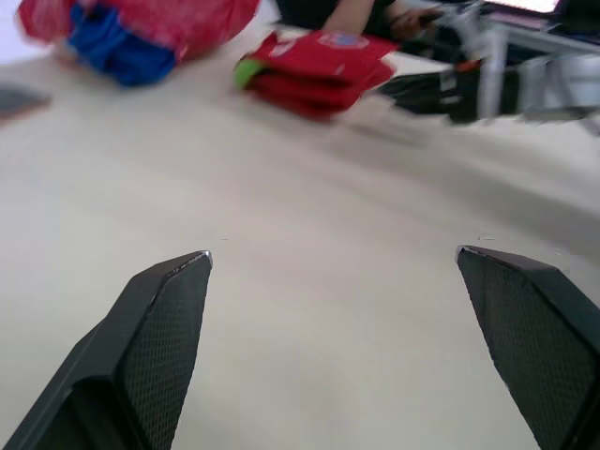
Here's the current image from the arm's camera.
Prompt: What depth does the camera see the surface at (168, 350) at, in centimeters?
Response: 7.0 centimeters

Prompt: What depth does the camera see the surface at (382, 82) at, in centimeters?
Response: 41.0 centimeters

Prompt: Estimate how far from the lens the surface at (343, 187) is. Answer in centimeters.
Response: 34.1 centimeters

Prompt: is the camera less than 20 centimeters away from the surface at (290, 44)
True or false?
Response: False

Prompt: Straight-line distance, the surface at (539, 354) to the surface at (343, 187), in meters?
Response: 0.279 meters

